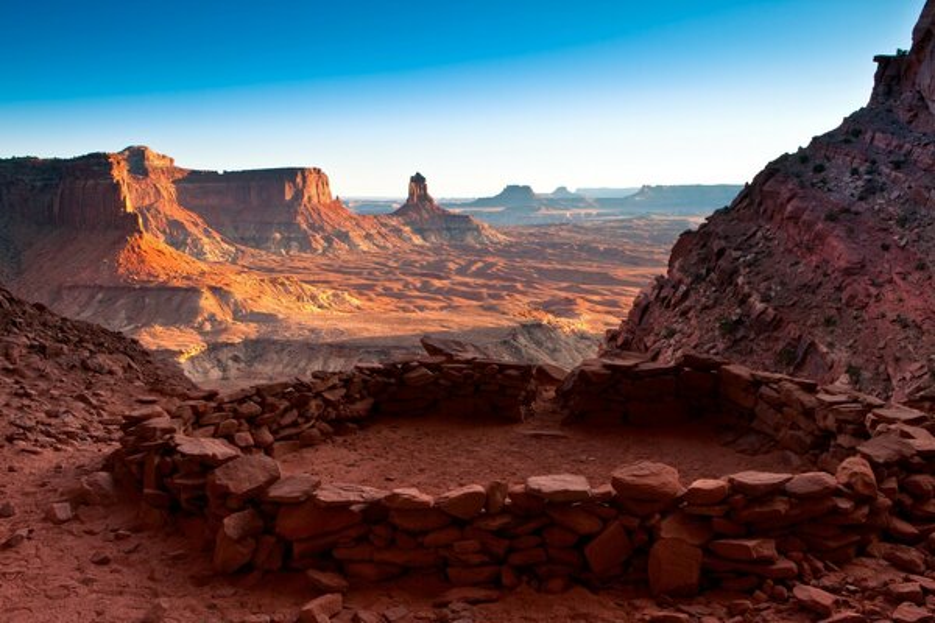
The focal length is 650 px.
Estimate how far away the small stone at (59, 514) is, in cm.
746.9
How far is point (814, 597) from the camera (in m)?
5.46
